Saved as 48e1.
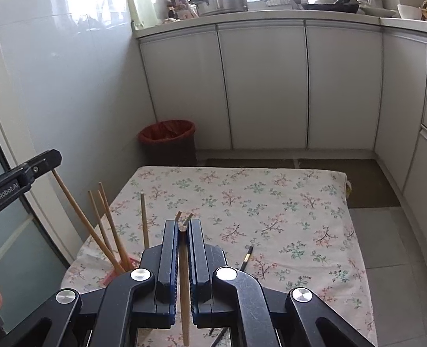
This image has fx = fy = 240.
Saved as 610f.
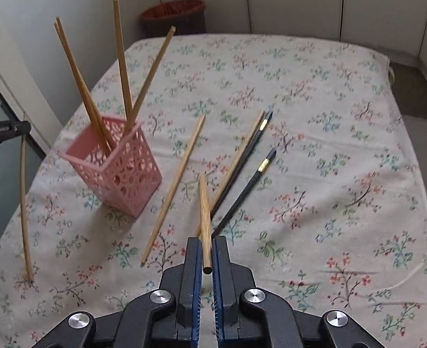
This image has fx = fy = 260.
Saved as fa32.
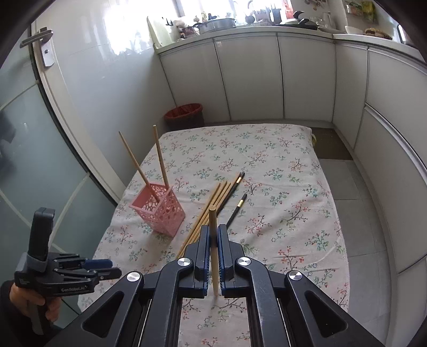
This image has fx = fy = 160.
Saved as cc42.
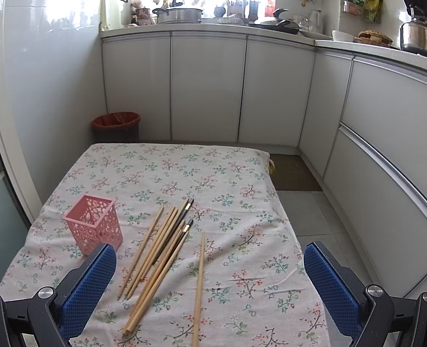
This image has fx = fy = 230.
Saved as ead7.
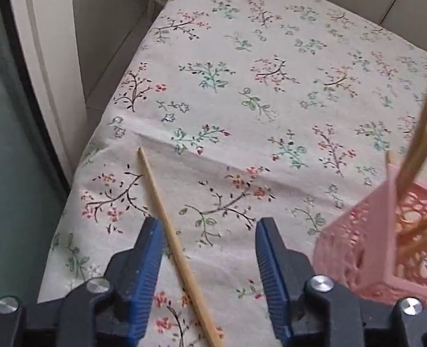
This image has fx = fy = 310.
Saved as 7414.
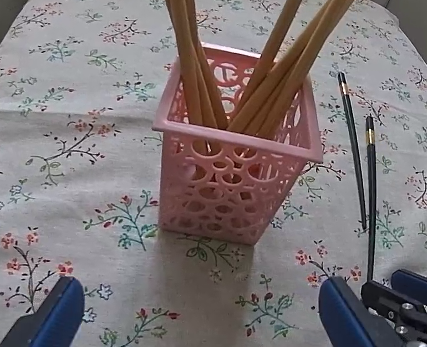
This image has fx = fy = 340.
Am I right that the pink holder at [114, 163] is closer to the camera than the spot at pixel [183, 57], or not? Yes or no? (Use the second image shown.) Yes.
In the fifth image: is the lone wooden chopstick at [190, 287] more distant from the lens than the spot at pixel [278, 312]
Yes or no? Yes.
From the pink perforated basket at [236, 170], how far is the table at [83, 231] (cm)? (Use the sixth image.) Around 11.4 cm.
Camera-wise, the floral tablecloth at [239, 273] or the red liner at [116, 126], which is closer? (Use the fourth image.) It looks like the floral tablecloth is nearer.
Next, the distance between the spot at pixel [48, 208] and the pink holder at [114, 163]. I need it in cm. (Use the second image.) 18.8 cm
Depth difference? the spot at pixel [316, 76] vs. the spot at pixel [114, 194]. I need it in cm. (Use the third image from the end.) Roughly 55.8 cm.
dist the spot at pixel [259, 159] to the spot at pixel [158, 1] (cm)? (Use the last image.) Estimated: 32.8 cm.
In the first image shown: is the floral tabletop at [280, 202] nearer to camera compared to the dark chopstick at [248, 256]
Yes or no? No.
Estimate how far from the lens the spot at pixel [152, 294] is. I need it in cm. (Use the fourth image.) Somewhere near 31.4 cm.
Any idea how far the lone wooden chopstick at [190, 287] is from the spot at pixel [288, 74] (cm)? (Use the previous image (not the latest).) Around 24.8 cm, point to point.
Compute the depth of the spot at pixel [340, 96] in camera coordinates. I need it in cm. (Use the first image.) Around 101.5 cm.
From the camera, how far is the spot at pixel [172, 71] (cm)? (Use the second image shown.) Roughly 50.5 cm.
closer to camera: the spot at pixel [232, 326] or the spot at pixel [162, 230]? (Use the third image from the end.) Going with the spot at pixel [232, 326].
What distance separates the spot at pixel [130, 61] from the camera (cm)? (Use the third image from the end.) Maybe 106.6 cm.
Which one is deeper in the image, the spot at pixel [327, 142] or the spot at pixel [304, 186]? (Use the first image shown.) That would be the spot at pixel [327, 142].
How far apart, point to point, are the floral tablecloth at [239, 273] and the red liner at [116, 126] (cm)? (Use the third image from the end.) Close to 87.1 cm.
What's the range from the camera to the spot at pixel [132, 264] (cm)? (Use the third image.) That's 31.9 cm.
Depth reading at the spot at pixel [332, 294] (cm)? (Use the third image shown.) Close to 18.6 cm.
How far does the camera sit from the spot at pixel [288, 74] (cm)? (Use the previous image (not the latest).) Its depth is about 32.8 cm.
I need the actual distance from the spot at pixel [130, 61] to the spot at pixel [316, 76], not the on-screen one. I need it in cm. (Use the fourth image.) Somewhere around 103.3 cm.
